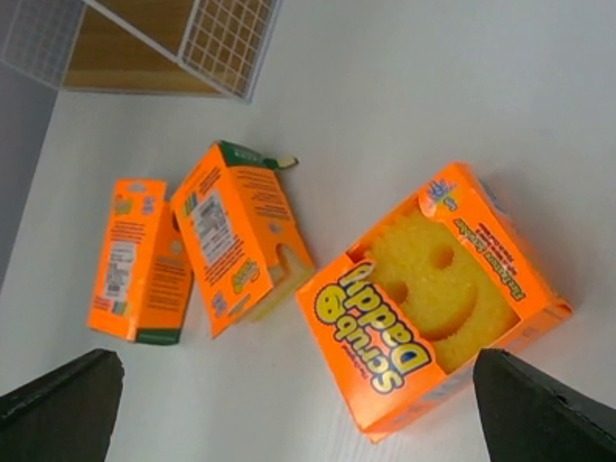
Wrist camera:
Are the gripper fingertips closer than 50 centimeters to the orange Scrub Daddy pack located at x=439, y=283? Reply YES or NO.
YES
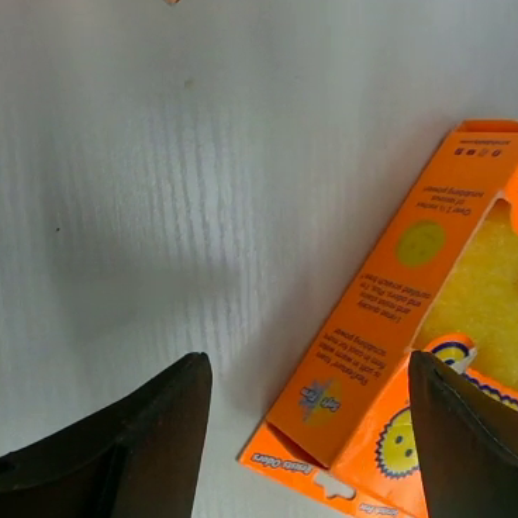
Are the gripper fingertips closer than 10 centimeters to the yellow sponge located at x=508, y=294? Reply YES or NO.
YES
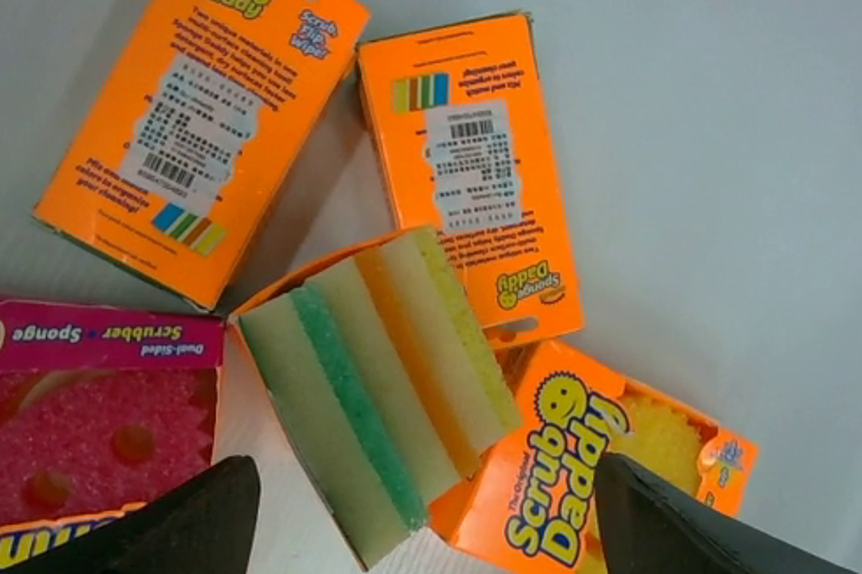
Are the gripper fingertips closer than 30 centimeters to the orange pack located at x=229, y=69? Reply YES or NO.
YES
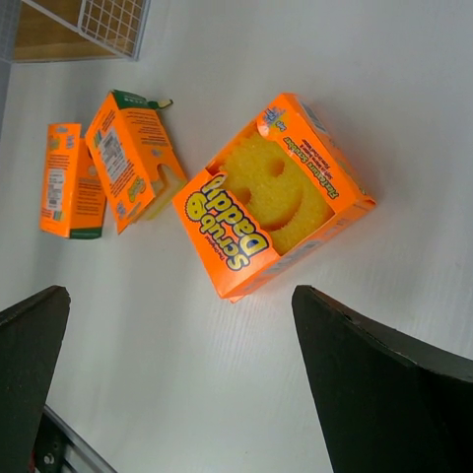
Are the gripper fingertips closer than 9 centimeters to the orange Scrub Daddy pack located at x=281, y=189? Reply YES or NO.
NO
